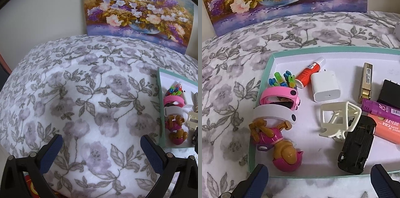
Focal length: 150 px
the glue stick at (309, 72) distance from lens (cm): 25.0
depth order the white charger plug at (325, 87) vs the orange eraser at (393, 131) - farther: white charger plug
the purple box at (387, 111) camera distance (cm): 16.9
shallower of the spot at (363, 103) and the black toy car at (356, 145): black toy car at (356, 145)
